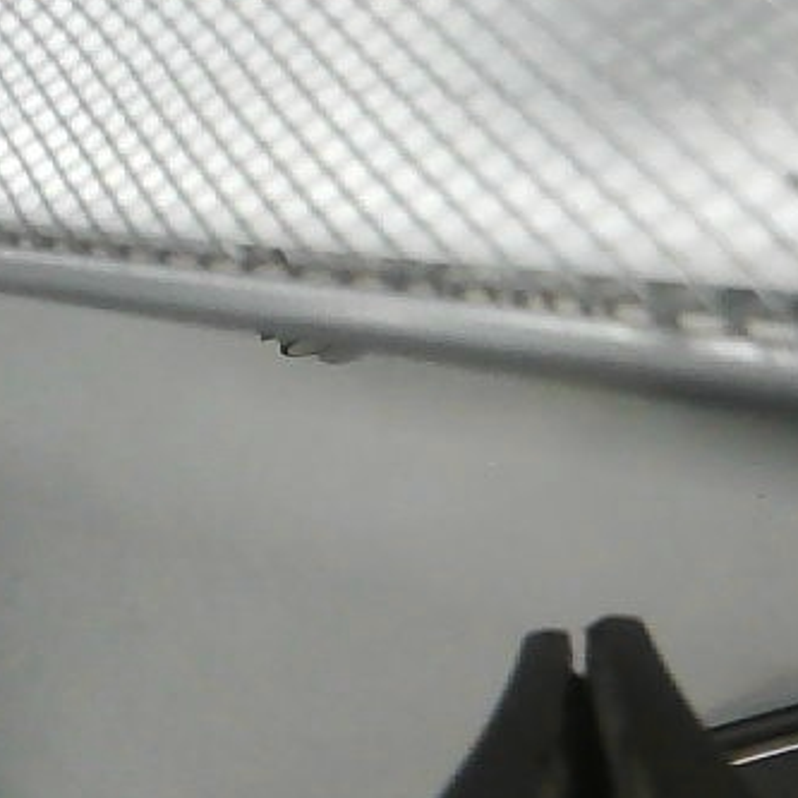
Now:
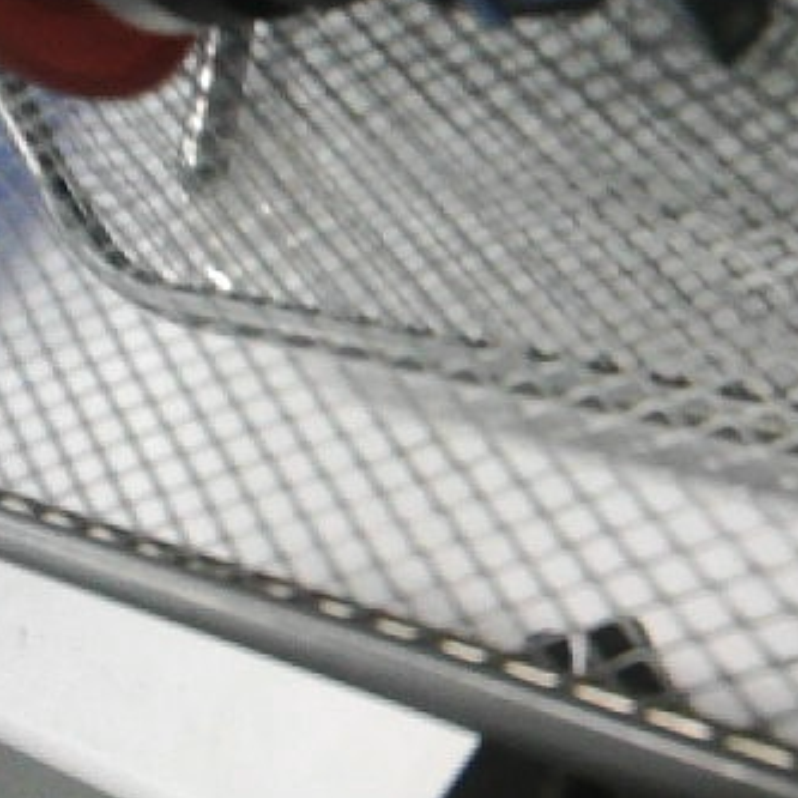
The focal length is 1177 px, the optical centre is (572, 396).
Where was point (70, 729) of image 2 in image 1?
[110, 195]
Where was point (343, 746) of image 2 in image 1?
[325, 129]
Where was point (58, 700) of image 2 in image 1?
[97, 177]
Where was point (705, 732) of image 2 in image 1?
on the gripper
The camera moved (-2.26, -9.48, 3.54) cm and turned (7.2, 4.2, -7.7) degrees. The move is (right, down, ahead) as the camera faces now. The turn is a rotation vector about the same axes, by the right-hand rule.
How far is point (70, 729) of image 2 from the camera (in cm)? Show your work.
Match in image 1: (110, 195)
Lens distortion: small
Corrected for the turn = (110, 195) rotated by (-7.2, -4.2, 7.7) degrees = (38, 274)
Parallax in y = 274 − 729 = -455 px
Pixels from centre = 274 − 396 = -122 px
Depth = (focal length × move down − pixels from centre × move ahead) / parallax = (1177 × (-9.48) − (-122) × 3.54) / (-455) = (-11157.96 − (-431.88)) / (-455) = -10726.08 / (-455) = 23.6 cm
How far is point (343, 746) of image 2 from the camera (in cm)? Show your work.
Match in image 1: (325, 129)
Lens distortion: small
Corrected for the turn = (325, 129) rotated by (-7.2, -4.2, 7.7) degrees = (268, 241)
Parallax in y = 241 − 746 = -505 px
Pixels from centre = 241 − 396 = -155 px
Depth = (focal length × move down − pixels from centre × move ahead) / parallax = (1177 × (-9.48) − (-155) × 3.54) / (-505) = (-11157.96 − (-548.7)) / (-505) = -10609.26 / (-505) = 21.0 cm
